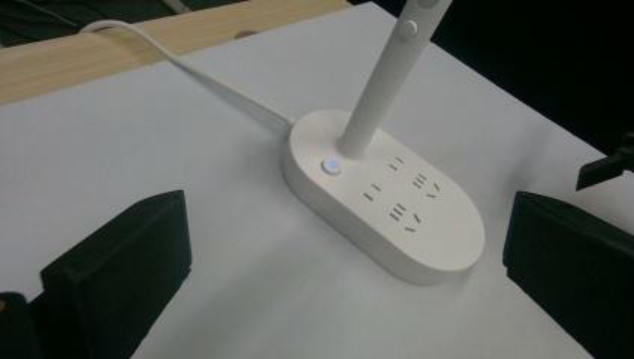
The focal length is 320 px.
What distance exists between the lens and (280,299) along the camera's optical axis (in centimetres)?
21.3

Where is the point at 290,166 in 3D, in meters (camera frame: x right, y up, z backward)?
(-0.020, 0.010, -0.258)

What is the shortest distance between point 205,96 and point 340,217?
176 mm

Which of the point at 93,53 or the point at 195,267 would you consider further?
the point at 93,53

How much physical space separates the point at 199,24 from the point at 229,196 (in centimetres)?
27.5

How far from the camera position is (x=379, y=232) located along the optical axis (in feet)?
0.755

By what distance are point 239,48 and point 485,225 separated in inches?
12.68

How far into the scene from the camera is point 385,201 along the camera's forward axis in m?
0.248

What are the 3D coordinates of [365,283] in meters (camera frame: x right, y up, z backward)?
(0.037, -0.076, -0.236)

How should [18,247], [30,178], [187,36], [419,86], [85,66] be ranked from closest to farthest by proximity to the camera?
[18,247] < [30,178] < [85,66] < [187,36] < [419,86]

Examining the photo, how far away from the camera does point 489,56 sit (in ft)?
1.987

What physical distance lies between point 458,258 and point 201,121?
238 mm

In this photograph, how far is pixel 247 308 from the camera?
0.668 ft

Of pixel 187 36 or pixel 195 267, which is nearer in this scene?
pixel 195 267

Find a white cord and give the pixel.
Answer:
(187, 68)

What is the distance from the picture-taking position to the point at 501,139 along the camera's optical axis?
1.333ft

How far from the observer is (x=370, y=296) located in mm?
231

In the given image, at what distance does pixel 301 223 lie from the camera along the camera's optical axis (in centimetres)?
25.2
